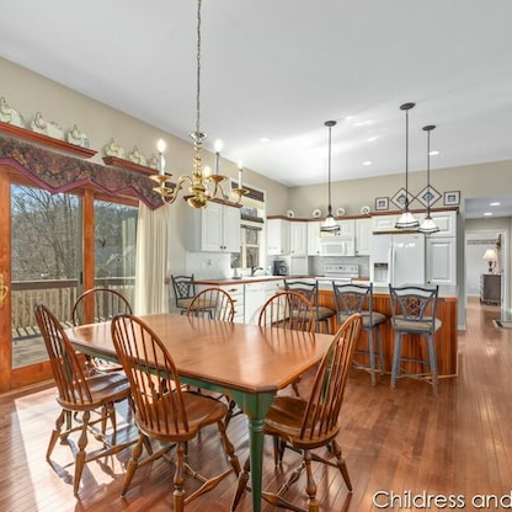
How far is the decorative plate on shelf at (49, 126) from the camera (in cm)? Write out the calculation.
Edges: (32, 118), (64, 139)
Actual size ≈ 37.2 cm
Size in the image = √((64 - 32)² + (139 - 118)²) = 38 px
Focal length ≈ 340 px
Distance = focal length × actual size / size in the image = 340 × 37.2 / 38 = 332.8 cm
